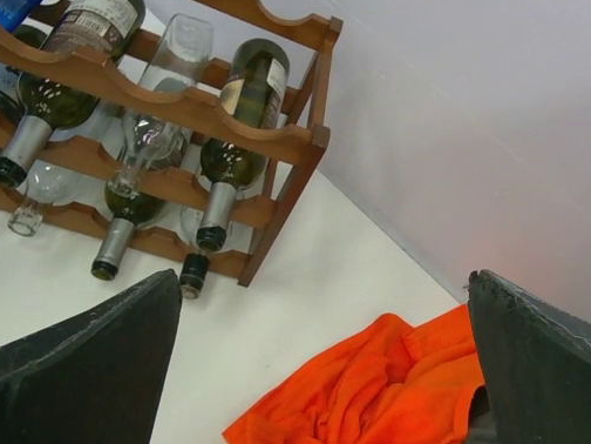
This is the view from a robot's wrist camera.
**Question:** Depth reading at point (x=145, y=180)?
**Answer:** 52 centimetres.

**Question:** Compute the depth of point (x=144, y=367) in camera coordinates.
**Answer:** 12 centimetres.

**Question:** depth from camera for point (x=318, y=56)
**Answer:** 61 centimetres.

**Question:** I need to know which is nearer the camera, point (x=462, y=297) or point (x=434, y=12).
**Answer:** Point (x=434, y=12).

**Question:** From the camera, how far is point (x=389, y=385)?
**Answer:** 59 centimetres.

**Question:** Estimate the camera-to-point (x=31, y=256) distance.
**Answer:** 59 centimetres.

